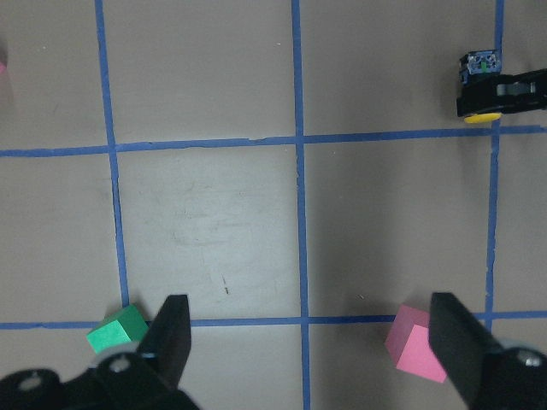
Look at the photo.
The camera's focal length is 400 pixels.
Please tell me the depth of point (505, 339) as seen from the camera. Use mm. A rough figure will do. 525 mm
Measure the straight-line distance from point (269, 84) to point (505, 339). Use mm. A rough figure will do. 451 mm
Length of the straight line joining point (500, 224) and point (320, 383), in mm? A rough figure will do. 314 mm
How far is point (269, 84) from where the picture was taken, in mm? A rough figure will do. 487 mm
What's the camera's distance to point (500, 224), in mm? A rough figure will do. 503 mm
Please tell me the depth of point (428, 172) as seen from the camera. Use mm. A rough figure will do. 496 mm
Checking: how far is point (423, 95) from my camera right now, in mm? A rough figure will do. 483 mm
